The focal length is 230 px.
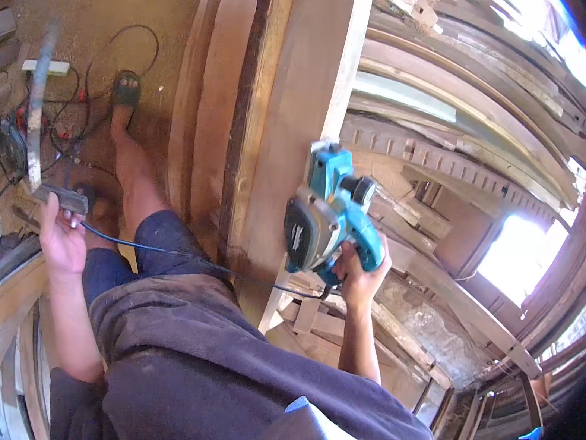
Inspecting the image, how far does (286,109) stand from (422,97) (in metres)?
0.862

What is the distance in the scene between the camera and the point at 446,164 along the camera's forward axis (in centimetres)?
88.5

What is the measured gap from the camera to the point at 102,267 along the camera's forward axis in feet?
1.380

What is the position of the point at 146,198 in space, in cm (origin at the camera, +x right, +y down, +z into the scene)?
(-32.6, -4.7, 43.7)

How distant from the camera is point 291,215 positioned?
13.57 inches

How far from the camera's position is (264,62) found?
0.317 m

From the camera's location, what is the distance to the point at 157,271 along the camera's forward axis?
1.317ft

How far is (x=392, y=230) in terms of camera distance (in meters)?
1.300

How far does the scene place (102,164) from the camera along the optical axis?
67.1cm

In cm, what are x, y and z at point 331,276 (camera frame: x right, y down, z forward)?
(7.5, 10.9, 43.2)

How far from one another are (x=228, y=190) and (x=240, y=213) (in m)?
0.056

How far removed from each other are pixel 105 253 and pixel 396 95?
4.043ft

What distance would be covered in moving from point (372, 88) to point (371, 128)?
0.635 feet

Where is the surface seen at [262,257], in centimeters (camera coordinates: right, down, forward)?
(-6.4, 7.9, 47.8)

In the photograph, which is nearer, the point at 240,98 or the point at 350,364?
the point at 240,98

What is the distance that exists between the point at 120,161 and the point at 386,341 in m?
2.191

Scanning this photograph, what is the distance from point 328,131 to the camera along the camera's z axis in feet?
1.073

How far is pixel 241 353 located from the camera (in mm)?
243

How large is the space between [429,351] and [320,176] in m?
2.156
